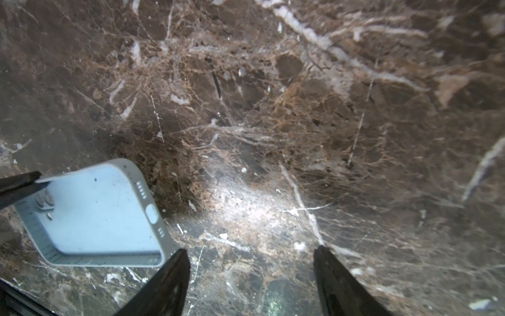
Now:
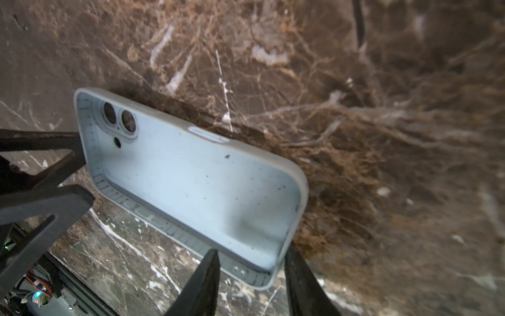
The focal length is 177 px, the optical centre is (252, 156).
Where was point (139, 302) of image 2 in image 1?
[97, 301]
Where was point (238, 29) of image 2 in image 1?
[162, 85]
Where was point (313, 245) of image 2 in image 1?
[217, 209]
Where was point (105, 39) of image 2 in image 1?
[77, 83]
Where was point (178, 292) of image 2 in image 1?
[133, 277]
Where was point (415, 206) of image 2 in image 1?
[258, 176]
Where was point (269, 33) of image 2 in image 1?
[178, 88]
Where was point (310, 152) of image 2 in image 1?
[207, 151]
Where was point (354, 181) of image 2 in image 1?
[230, 166]
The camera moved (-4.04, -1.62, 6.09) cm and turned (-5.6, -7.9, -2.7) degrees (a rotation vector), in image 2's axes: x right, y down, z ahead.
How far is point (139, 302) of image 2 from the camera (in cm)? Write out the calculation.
In image 1: (97, 301)
Lens distortion: small, but non-square pixels can throw off triangulation
Depth by eye ≈ 19.6 cm
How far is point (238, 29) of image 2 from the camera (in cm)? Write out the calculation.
In image 1: (162, 85)
Lens distortion: small, but non-square pixels can throw off triangulation
Depth by eye ≈ 7.3 cm
